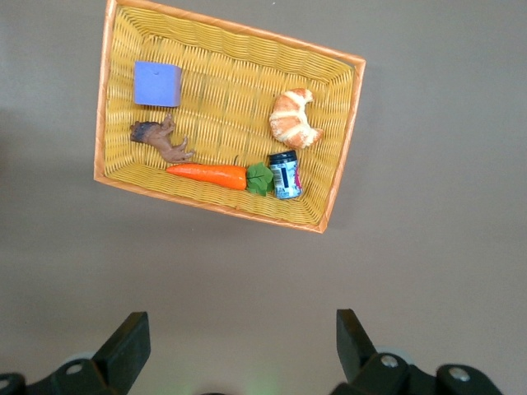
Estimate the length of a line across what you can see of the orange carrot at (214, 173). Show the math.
Actual size ≈ 13.5 cm
Opposite edges: (170, 166), (246, 179)
Apparent size = √((246 − 170)² + (179 − 166)²) = 77 px
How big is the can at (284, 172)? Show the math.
Actual size ≈ 7.7 cm
Opposite edges: (282, 152), (288, 198)
Apparent size = √((288 − 282)² + (198 − 152)²) = 46 px
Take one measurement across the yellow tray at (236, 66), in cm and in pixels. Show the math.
Actual size ≈ 39.0 cm
Opposite edges: (99, 87), (349, 145)
Apparent size = √((349 − 99)² + (145 − 87)²) = 257 px
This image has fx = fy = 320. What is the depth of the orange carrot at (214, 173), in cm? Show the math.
Distance from the camera = focal length × actual size ÷ apparent size = 320 × 13.5 ÷ 77 = 56.1 cm
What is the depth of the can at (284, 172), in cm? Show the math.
Distance from the camera = focal length × actual size ÷ apparent size = 320 × 7.7 ÷ 46 = 53.6 cm
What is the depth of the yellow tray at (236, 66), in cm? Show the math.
Distance from the camera = focal length × actual size ÷ apparent size = 320 × 39.0 ÷ 257 = 48.6 cm
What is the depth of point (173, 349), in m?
0.64
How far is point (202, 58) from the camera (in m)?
0.53
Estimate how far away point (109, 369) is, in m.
0.11
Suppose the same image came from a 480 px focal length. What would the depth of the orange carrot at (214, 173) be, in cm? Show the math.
Distance from the camera = focal length × actual size ÷ apparent size = 480 × 13.5 ÷ 77 = 84.2 cm
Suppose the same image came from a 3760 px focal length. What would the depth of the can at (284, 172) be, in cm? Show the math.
Distance from the camera = focal length × actual size ÷ apparent size = 3760 × 7.7 ÷ 46 = 629.4 cm
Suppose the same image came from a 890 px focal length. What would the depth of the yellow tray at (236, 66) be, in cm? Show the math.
Distance from the camera = focal length × actual size ÷ apparent size = 890 × 39.0 ÷ 257 = 135.1 cm
